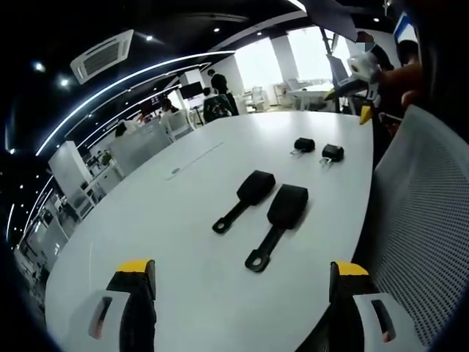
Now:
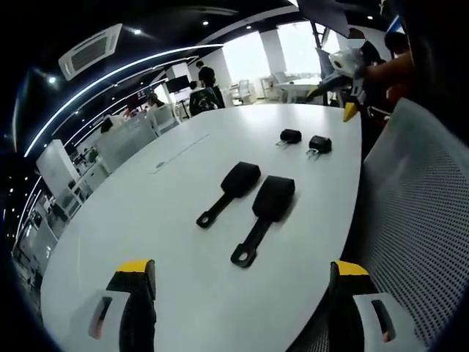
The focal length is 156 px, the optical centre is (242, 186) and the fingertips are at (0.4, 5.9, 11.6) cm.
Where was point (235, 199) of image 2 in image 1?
[250, 207]
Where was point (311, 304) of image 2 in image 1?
[319, 308]
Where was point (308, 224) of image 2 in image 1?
[320, 231]
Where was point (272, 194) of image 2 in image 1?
[287, 202]
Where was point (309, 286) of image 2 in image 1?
[318, 291]
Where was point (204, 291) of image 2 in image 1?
[217, 293]
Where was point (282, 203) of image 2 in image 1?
[296, 211]
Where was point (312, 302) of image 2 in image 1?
[320, 306]
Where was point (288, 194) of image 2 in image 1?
[301, 203]
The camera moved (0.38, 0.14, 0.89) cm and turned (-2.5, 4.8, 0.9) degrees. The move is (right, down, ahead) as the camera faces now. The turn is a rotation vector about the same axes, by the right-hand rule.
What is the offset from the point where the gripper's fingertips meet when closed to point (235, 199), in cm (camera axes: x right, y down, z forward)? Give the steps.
In image 1: (250, 207)
Lens distortion: small
Without the rotation = (250, 207) rotated by (2.5, -4.8, -0.9) degrees = (237, 200)
Shift in x = 237 - 235 = 2 px, too small to triangulate
Estimated depth: about 28.5 cm
Right of the camera = (x - centre x) * depth / focal length = (235 - 242) * 28.5 / 156 = -1.3 cm
Down from the camera = (y - centre y) * depth / focal length = (199 - 186) * 28.5 / 156 = 2.4 cm
Offset = (right, down, depth) - fingertips = (-1.3, 2.4, 28.5) - (0.4, 5.9, 11.6) = (-1.7, -3.5, 16.9) cm
Is that point where the fingertips would close? no
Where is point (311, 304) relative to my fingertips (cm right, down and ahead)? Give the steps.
In image 1: (319, 308)
Lens distortion: too large to triangulate
Estimated depth: about 12.6 cm
Right of the camera: about 7.8 cm
Down from the camera: about 13.3 cm
Offset = (right, down, depth) - fingertips = (7.8, 13.3, 12.6) - (0.4, 5.9, 11.6) = (7.4, 7.4, 1.0) cm
Is that point where the fingertips would close? no
